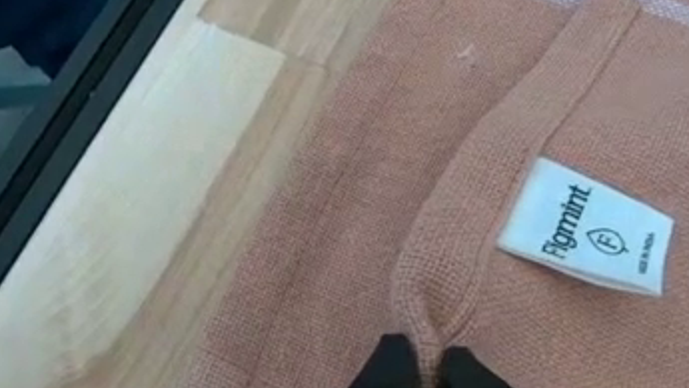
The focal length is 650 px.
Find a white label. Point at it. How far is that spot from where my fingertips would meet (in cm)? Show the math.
Where the fingertips would meet: pixel (426, 367), depth ≈ 10.9 cm
White label: pixel (586, 229), depth ≈ 13.8 cm
Forward = object depth - fingertip depth = 13.8 - 10.9 = 2.9 cm
Right of the fingertips ≈ 3.7 cm
Down from the fingertips ≈ -2.5 cm
Distance = √(forward² + right² + down²) = √(2.9² + 3.7² + (-2.5)²) = 5.3 cm
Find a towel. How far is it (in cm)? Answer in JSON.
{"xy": [422, 319], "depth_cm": 12.5}
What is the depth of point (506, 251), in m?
0.134
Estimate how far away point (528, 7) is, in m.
0.170
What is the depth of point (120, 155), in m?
0.170
